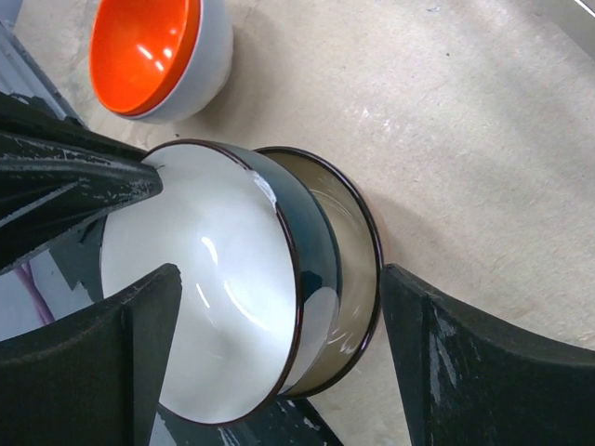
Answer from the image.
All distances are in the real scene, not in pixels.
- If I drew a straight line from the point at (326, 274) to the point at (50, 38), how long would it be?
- 51.2 centimeters
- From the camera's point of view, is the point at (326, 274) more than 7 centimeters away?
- yes
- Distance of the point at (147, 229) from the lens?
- 19.4 centimeters
